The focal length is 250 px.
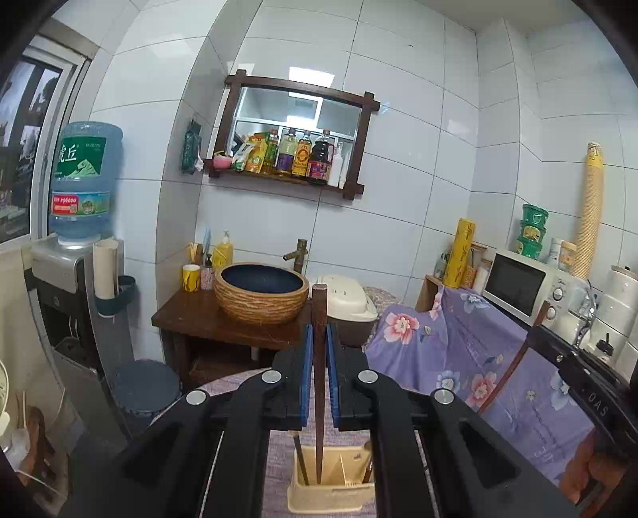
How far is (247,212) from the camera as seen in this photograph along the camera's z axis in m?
1.13

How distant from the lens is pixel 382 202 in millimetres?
1199

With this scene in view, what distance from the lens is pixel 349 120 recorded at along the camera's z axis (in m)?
1.07

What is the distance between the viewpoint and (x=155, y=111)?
587mm

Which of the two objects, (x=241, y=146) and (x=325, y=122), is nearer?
(x=241, y=146)

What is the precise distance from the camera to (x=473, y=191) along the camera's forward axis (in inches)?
48.07

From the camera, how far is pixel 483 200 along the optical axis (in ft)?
3.70

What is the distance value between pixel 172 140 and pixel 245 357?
3.115 feet

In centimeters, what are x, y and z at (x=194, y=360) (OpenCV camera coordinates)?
(-54.2, 40.6, 90.9)

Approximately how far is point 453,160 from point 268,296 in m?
1.25

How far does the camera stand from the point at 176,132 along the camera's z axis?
662 millimetres

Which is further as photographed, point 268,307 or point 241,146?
point 241,146

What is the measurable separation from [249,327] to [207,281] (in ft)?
1.18

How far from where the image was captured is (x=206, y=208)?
1.09 meters

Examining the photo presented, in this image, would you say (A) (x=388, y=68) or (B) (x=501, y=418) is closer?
(B) (x=501, y=418)

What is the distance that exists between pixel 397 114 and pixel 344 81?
13.07 inches

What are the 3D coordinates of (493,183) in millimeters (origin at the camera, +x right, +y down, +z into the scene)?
(959, -461, 1042)

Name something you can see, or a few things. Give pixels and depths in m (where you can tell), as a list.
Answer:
- woven basin (260, 292)
- purple cloth (275, 458): 0.370 m
- grey bin (146, 386): 0.671 m
- cream utensil holder (330, 494)
- water dispenser (79, 187)
- dark wooden chopstick (319, 311)
